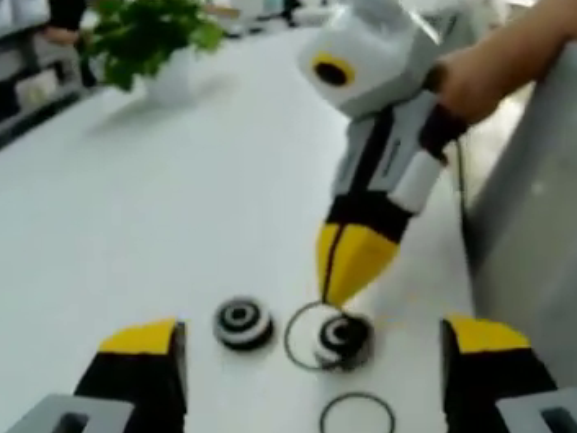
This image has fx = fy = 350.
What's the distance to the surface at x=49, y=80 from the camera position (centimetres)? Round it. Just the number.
193

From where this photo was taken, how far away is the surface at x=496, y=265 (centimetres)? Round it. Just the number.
26

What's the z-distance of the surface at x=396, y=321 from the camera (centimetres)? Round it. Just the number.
24

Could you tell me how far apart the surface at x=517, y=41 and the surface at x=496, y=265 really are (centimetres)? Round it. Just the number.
19

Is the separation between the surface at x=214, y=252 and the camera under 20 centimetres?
no

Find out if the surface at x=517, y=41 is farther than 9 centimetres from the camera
yes

